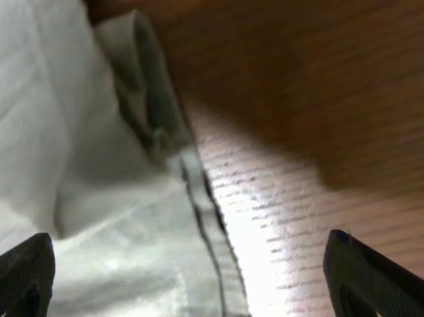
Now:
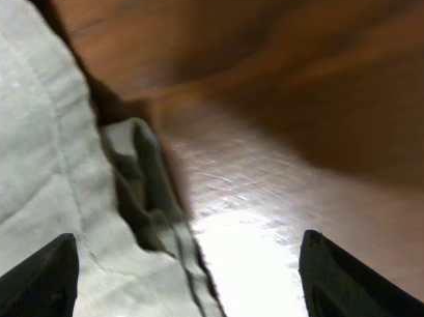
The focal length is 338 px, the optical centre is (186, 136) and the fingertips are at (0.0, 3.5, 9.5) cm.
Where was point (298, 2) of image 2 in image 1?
out of view
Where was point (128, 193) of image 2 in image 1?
[125, 102]
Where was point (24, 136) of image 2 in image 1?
out of view
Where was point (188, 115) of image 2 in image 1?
[189, 17]
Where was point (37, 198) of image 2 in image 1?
[12, 115]
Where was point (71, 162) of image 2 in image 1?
[54, 65]
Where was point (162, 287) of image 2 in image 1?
[164, 224]
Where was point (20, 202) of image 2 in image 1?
out of view
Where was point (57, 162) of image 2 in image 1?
[37, 67]
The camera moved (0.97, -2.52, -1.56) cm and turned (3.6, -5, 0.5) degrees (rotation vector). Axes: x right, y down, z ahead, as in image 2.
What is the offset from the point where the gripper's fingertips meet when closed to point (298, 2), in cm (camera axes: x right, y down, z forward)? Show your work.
Same point in image 1: out of view, so can't triangulate
Depth: about 11.3 cm
Right of the camera = (x - centre x) * depth / focal length = (298 - 186) * 11.3 / 338 = 3.7 cm
Down from the camera = (y - centre y) * depth / focal length = (2 - 136) * 11.3 / 338 = -4.5 cm
From the fingertips = (right, down, depth) - fingertips = (3.7, -4.5, 11.3) - (0.0, 3.5, 9.5) = (3.7, -8.0, 1.8) cm
Between the fingers? no
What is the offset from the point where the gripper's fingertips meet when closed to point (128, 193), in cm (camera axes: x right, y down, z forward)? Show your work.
Same point in image 1: (125, 102)
Lens distortion: small
Corrected for the turn = (125, 102) rotated by (-3.6, 5, -0.5) degrees = (155, 124)
Disparity in y = 124 - 193 = -69 px
Pixels from centre = 124 - 136 = -12 px
Depth = (focal length * move down - pixels from centre * move ahead) / disparity = (338 * (-2.52) - (-12) * (-1.56)) / (-69) = (-851.76 - 18.72) / (-69) = -870.48 / (-69) = 12.6 cm
Right of the camera = (x - centre x) * depth / focal length = (128 - 186) * 12.6 / 338 = -2.2 cm
Down from the camera = (y - centre y) * depth / focal length = (193 - 136) * 12.6 / 338 = 2.1 cm
From the fingertips = (right, down, depth) - fingertips = (-2.2, 2.1, 12.6) - (0.0, 3.5, 9.5) = (-2.2, -1.4, 3.1) cm
Between the fingers? no
